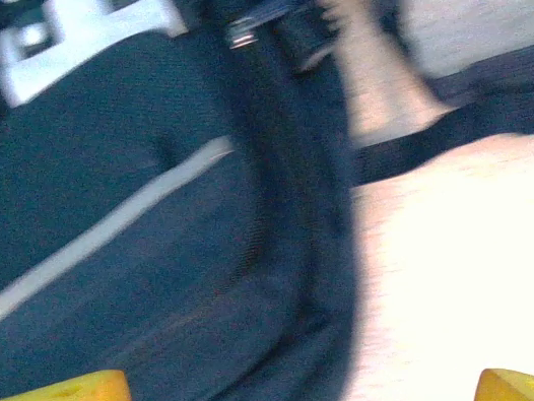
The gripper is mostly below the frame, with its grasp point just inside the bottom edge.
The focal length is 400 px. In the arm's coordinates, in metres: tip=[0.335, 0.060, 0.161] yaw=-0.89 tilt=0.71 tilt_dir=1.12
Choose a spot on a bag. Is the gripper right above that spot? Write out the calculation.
Bag: at (162, 178)
Where the gripper would land: (390, 343)
Gap right in the picture ≈ -0.087 m
Gap up in the picture ≈ 0.081 m
Picture right, in the arm's axes = (cos(yaw), sin(yaw)) = (cos(-0.89), sin(-0.89)) = (0.629, -0.777)
Picture up, in the arm's axes = (-sin(yaw), cos(yaw)) = (0.777, 0.629)
Move = gap right · picture right + gap up · picture up = -0.087 · (0.629, -0.777) + 0.081 · (0.777, 0.629) = (0.008, 0.119) m
Target = tip + move = (0.335, 0.060) + (0.008, 0.119) = (0.343, 0.179) m
Distance to move = √(0.008² + 0.119²) = 0.119 m
Lined up (within 0.02 m)? 0.119 ≥ 0.02, so no
